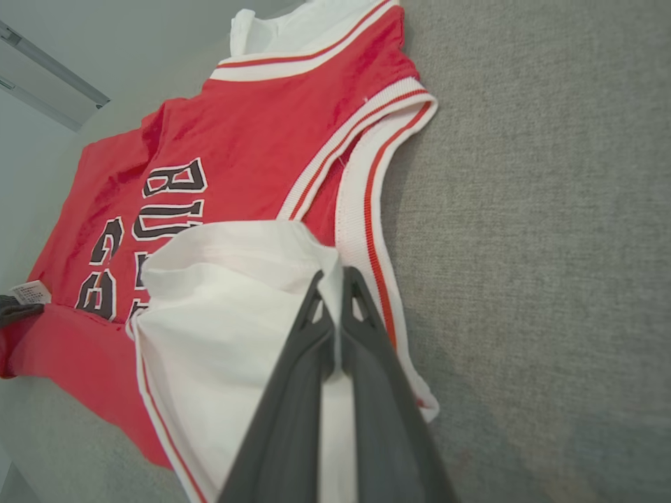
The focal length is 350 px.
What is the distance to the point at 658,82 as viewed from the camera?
0.115 metres

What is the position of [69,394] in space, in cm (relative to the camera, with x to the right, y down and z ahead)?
(-20.1, 10.8, 24.9)

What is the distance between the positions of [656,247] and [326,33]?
0.207 meters

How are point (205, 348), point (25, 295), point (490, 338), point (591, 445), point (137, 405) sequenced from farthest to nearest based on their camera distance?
point (25, 295) → point (137, 405) → point (205, 348) → point (490, 338) → point (591, 445)

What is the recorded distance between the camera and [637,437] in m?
0.089

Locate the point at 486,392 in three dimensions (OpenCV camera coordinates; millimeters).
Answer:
(47, 45, 110)

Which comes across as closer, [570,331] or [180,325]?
[570,331]

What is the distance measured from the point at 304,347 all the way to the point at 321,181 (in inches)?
4.30

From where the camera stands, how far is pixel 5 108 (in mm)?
793

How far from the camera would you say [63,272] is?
30.2 cm

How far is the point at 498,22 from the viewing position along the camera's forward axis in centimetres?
16.1

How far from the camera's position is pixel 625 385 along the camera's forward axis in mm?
94

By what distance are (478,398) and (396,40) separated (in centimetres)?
16.7

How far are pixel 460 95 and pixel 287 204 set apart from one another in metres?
0.095

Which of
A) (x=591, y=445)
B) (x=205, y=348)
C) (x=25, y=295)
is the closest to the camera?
(x=591, y=445)

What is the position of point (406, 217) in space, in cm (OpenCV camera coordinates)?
(2.9, -1.4, 14.5)

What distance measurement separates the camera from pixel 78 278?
0.284 meters

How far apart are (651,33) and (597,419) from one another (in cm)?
13.6

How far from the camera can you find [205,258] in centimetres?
16.4

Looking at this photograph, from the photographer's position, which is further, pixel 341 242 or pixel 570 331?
pixel 341 242

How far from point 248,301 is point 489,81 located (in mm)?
139

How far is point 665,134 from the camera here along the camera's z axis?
109 millimetres
